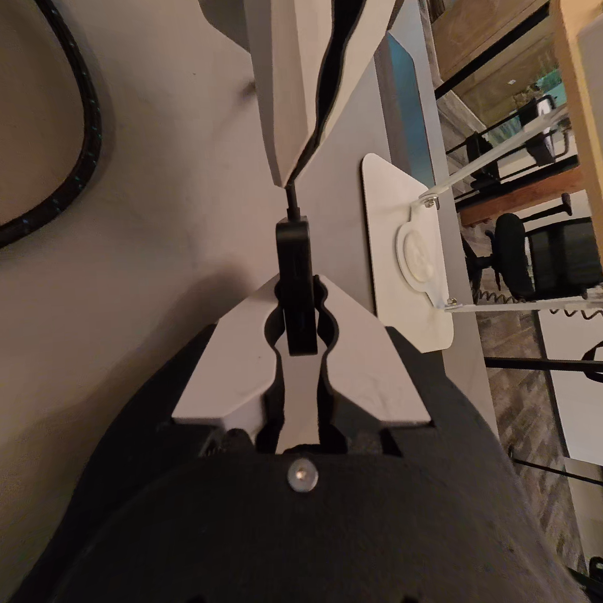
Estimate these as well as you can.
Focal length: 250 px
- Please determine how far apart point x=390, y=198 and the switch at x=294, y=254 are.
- approx. 246 mm
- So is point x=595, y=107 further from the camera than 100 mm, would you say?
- yes
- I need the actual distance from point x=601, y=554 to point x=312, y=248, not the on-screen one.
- approx. 6026 mm
